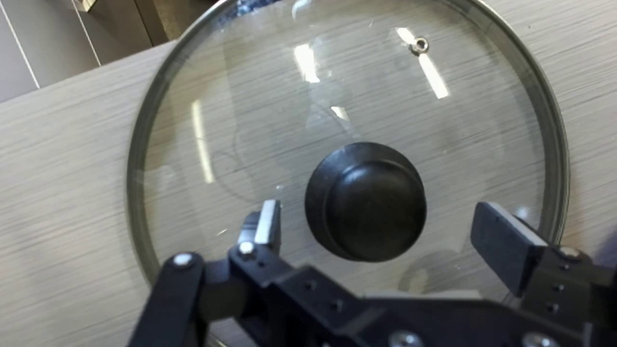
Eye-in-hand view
The point at (488, 258) closer than the point at (293, 226)? (Y/N)
Y.
The point at (210, 320) closer than the point at (40, 233)? (Y/N)
Y.
What's the 3D distance the point at (67, 105) to the point at (28, 288) in cm?
Around 11.4cm.
Estimate how far the point at (96, 308) lies from the point at (210, 320) in the physical scene. (Unit: cm)
They're about 15.3cm apart.
Determine the distance from the point at (488, 258) to the point at (40, 233). (Unit: cm)
It comes to 24.5cm.
